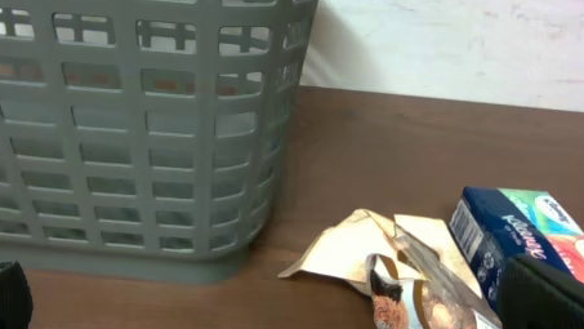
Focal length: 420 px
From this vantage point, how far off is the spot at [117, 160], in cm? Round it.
25 centimetres.
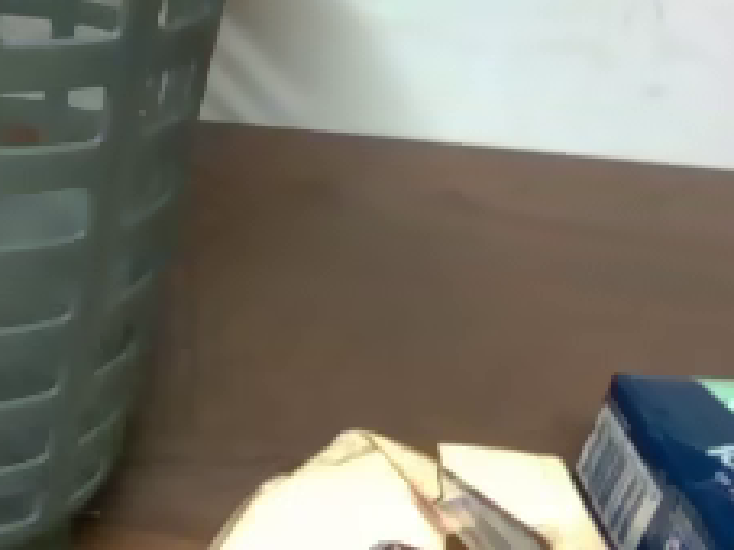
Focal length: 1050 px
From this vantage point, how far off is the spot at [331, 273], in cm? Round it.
49 centimetres.
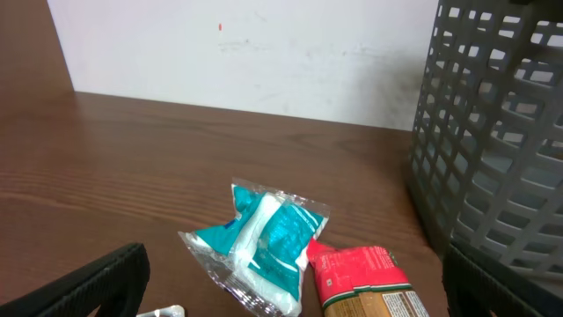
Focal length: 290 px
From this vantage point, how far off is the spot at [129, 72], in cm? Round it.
61 centimetres.
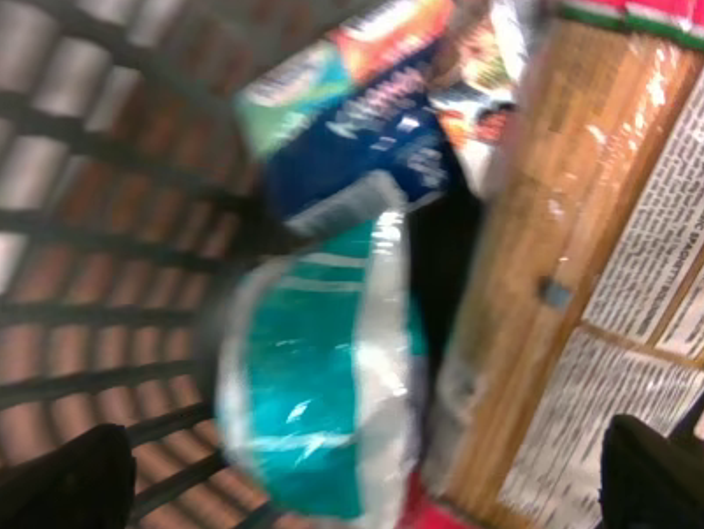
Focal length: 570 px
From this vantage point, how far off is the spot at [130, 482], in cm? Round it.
10 centimetres.
